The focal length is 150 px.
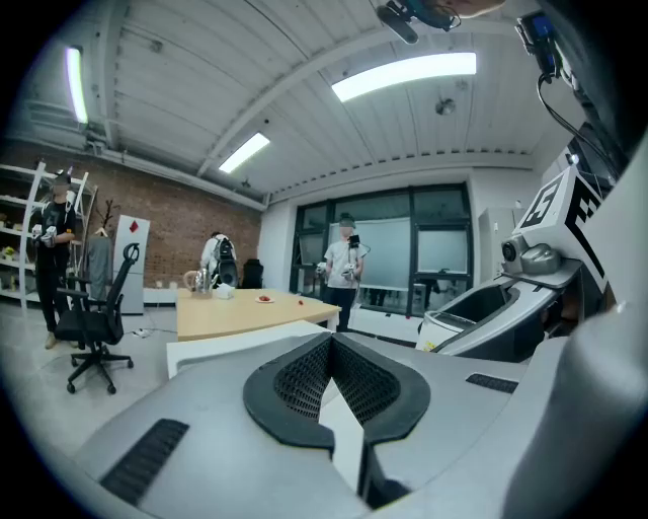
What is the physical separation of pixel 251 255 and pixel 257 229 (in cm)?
72.3

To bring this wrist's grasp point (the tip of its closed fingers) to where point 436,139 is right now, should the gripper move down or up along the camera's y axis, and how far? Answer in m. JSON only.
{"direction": "up", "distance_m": 1.652}

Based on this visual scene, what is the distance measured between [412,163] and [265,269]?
3.679m

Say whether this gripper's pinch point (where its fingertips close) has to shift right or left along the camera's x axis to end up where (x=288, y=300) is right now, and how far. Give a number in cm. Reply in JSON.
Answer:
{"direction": "left", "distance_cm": 33.2}

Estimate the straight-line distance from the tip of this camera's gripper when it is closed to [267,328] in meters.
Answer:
0.610

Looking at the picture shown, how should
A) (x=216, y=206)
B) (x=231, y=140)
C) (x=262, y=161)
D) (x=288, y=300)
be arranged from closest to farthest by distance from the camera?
(x=288, y=300) < (x=231, y=140) < (x=262, y=161) < (x=216, y=206)

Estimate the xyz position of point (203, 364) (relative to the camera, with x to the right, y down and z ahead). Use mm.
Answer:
(-289, 249, 254)

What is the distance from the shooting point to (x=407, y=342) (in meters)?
1.886

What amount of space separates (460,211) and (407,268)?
1.286 m

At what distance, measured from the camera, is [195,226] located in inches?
100.58

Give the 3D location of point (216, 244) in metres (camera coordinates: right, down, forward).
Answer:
(-1.771, -0.203, 2.124)

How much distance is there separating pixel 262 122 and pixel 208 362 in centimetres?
244.2

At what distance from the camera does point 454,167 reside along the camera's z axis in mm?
1680

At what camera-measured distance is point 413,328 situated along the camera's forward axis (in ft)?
6.179

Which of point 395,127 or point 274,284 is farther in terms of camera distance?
point 274,284

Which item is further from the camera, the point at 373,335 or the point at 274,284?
the point at 274,284

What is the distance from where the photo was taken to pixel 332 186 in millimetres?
2740

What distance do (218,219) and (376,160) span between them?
3.398 meters

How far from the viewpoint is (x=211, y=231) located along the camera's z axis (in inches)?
111.71

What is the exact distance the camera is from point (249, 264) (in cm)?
347.5

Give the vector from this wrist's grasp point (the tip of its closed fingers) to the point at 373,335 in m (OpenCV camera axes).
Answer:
(0.698, 1.149, 2.068)

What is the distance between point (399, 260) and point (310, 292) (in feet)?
6.331

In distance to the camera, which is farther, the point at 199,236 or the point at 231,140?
the point at 199,236

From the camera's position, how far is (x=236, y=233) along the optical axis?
334.3cm

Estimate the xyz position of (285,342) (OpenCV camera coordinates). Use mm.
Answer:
(-137, 273, 449)

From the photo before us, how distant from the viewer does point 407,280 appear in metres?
2.268

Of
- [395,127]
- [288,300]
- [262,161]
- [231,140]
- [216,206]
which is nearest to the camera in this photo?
[288,300]
